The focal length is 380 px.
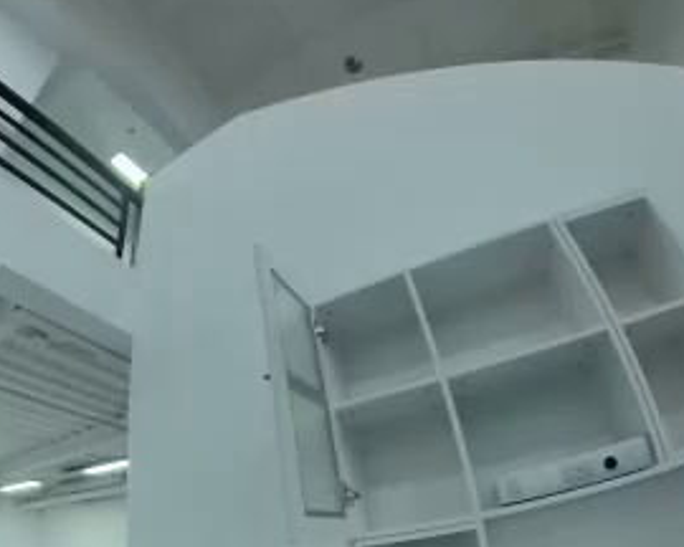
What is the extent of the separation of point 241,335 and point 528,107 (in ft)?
4.997

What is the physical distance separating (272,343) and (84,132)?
462.4 centimetres

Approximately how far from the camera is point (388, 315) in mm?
1223

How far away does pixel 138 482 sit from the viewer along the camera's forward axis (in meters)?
1.250

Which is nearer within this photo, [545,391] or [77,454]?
[545,391]

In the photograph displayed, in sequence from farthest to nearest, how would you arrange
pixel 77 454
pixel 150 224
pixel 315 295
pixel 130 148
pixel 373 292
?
pixel 130 148, pixel 77 454, pixel 150 224, pixel 315 295, pixel 373 292

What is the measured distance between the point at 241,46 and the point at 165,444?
454.0 centimetres

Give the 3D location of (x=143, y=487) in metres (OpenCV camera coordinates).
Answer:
(-0.787, 0.848, 1.231)

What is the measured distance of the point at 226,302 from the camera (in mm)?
1611

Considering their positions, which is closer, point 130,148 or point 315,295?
point 315,295

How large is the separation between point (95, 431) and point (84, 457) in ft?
2.898

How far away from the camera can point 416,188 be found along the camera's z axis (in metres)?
1.591

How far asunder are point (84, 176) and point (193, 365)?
1.596 metres

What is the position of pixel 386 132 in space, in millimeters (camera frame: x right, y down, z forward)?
(212, -640, 1840)

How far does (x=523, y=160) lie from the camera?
1.506 m

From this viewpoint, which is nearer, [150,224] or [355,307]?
[355,307]

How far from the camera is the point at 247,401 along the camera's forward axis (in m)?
1.303

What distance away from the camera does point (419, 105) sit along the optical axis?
73.90 inches

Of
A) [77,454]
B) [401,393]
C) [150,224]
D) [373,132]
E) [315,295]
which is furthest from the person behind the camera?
[77,454]

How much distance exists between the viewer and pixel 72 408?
8.028ft

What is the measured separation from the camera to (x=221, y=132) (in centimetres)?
244.0

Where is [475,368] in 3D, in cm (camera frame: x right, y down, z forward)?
(30.9, 20.2, 87.4)

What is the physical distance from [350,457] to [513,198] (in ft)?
3.486
